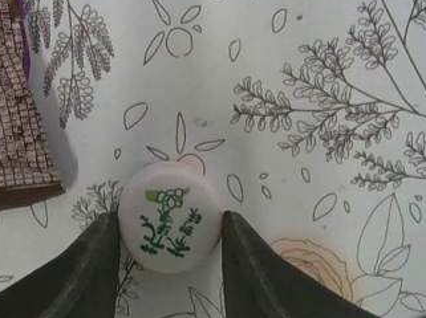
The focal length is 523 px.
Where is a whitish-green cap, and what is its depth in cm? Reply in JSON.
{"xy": [171, 216], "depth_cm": 14.3}
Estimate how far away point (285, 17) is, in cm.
14.9
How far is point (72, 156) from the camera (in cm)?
15.0
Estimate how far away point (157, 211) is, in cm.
14.2
